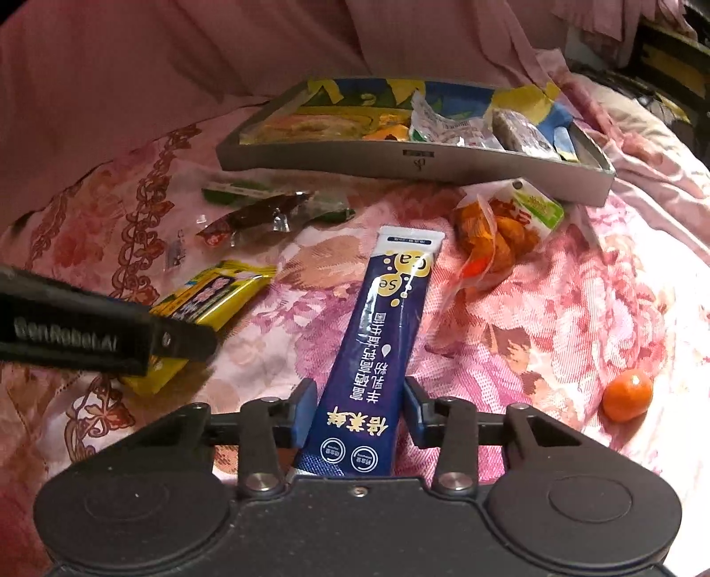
### I'd like the distance from the camera to the grey cardboard tray at pixel (399, 161).
1. 238 mm
2. 369 mm
1. 238 mm

### dist the green packet at pixel (231, 190) to the dark red-tipped wrapper at pixel (252, 218)?
1. 52 mm
2. 92 mm
1. 52 mm

### Out of the green packet at pixel (231, 190) and the spot at (542, 313), which is closer in?
1. the spot at (542, 313)
2. the green packet at pixel (231, 190)
1. the spot at (542, 313)

### Where along the depth axis is the dark red-tipped wrapper at pixel (252, 218), counting from the camera?
1. 1035 mm
2. 224 mm
3. 481 mm
2. 224 mm

### Is the camera closer to the long dark-blue sachet at pixel (377, 350) than to the spot at (601, 261)?
1. Yes
2. No
1. Yes

